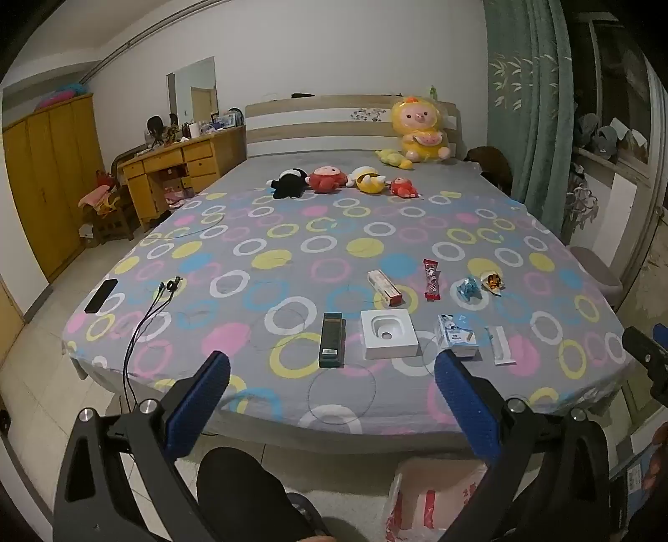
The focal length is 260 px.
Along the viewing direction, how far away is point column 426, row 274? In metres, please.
Estimated at 0.617 metres.

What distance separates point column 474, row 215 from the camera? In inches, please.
Around 35.5 inches.

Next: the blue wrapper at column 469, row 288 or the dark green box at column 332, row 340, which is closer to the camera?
Closer: the dark green box

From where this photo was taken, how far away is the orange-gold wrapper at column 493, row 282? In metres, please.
It's about 0.550 metres away.

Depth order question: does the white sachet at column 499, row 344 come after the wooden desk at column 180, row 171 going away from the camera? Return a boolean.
false

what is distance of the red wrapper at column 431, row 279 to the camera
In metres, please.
Estimated at 0.565 metres.

